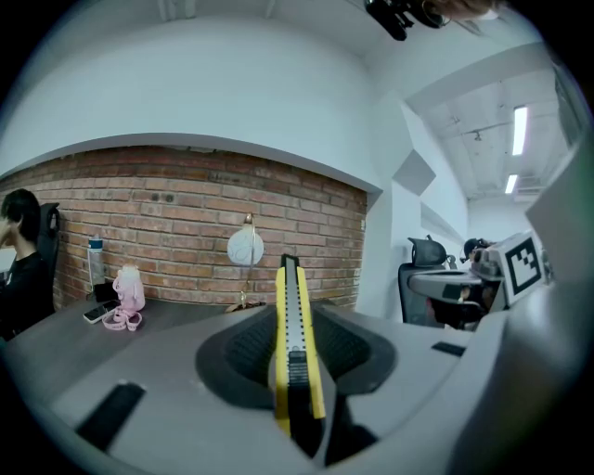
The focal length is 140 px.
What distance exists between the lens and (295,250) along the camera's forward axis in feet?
2.19

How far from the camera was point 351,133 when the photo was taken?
0.63m

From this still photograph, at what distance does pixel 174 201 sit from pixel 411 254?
130.8 cm

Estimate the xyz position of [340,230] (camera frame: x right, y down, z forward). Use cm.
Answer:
(25.4, -3.6, 77.2)

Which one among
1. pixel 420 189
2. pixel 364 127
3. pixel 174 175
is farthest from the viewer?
pixel 420 189

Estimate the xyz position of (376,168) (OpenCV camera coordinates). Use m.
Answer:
(0.476, -0.404, 0.708)

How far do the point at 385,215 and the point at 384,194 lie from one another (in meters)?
0.13

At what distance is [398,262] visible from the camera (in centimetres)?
70.1

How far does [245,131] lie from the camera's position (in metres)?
0.43

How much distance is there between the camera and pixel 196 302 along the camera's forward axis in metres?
0.49

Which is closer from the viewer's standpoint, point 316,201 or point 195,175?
point 195,175

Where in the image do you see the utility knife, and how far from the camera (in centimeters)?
[294,320], 10.4 centimeters

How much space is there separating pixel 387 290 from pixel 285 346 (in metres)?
0.81

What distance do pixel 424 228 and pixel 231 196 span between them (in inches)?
72.89

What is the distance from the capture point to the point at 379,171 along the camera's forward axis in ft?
2.36

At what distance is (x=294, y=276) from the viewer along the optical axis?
5.08 inches

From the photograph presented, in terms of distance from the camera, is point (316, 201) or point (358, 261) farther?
point (358, 261)

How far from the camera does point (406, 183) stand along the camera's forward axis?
717 mm
